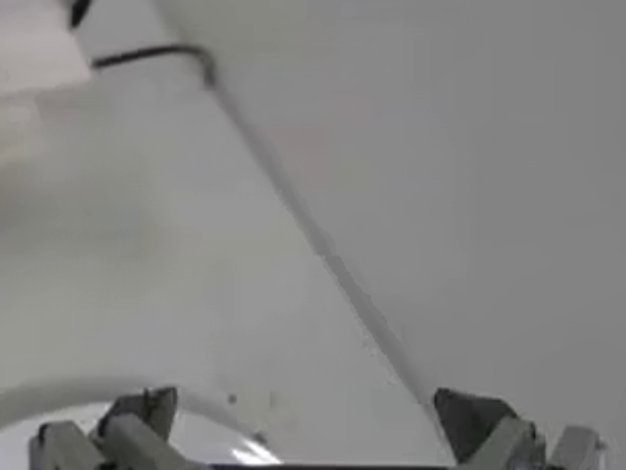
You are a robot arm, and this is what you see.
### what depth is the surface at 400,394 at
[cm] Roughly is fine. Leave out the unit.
50

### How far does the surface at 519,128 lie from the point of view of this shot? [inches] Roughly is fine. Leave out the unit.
17

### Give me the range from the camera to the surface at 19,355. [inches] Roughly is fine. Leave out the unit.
14

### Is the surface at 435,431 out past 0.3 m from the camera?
yes

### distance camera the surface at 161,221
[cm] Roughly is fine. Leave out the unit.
45

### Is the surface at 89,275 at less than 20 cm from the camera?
no

